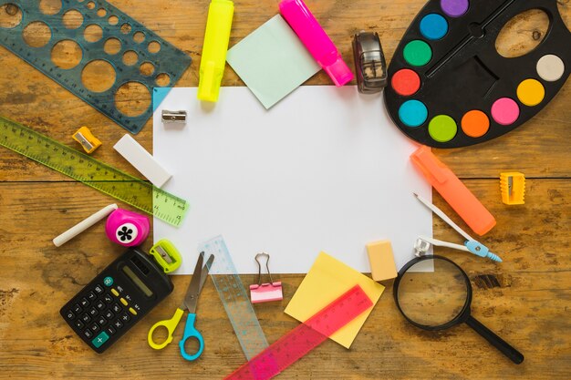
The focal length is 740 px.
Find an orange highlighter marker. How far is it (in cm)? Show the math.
Position in the image: (453, 190)
Endpoints: (416, 150), (489, 230)
Apparent span = sqrt((489 - 416)^2 + (230 - 150)^2) = 108 px
Physical span ≈ 11.3 cm
Distance = focal length * physical span / apparent span = 740 * 11.3 / 108 = 77.4 cm
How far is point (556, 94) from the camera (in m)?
0.78
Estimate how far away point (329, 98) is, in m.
0.78
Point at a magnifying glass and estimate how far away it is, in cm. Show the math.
Position in the image: (441, 299)
Endpoints: (401, 269), (523, 360)
Apparent span = sqrt((523 - 401)^2 + (360 - 269)^2) = 152 px
Physical span ≈ 16.2 cm
Distance = focal length * physical span / apparent span = 740 * 16.2 / 152 = 78.9 cm
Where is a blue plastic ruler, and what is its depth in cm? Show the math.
Position in the image: (234, 298)
Endpoints: (211, 239), (257, 354)
Apparent span = sqrt((257 - 211)^2 + (354 - 239)^2) = 124 px
Physical span ≈ 13.2 cm
Distance = focal length * physical span / apparent span = 740 * 13.2 / 124 = 78.8 cm
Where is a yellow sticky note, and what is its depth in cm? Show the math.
Position in the image: (329, 291)
Endpoints: (297, 288), (376, 303)
Apparent span = sqrt((376 - 297)^2 + (303 - 288)^2) = 80 px
Physical span ≈ 8.5 cm
Distance = focal length * physical span / apparent span = 740 * 8.5 / 80 = 78.6 cm
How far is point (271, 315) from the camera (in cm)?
79.0
